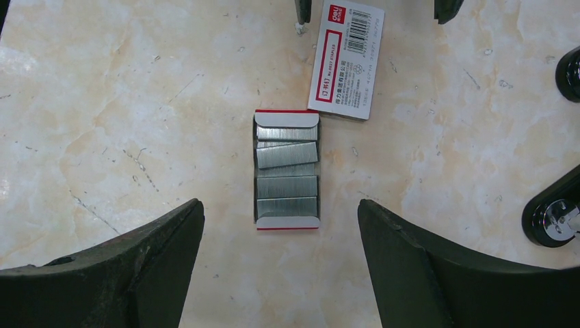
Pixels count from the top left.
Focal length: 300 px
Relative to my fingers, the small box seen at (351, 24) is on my right.
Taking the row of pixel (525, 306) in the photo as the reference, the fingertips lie above it.
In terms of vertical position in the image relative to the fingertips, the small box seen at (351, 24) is further up.
